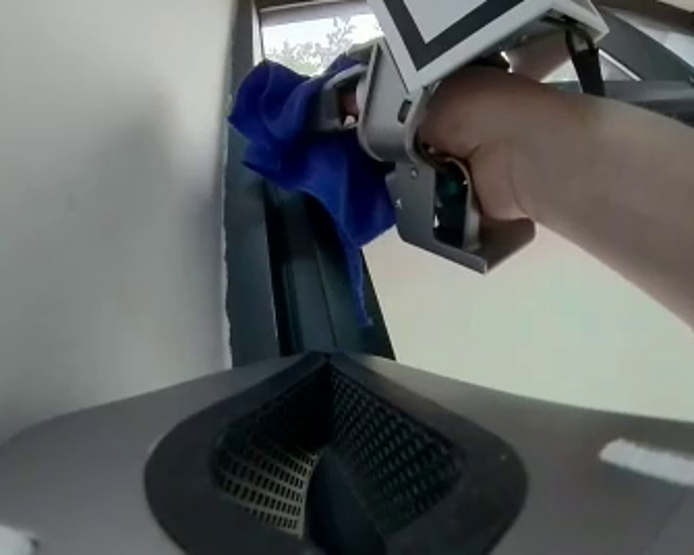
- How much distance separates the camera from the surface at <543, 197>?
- 12.3cm.
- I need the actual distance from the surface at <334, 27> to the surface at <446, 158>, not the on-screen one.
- 94.0cm.
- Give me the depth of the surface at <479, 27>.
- 8.2cm.
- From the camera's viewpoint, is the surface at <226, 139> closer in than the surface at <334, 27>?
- Yes.
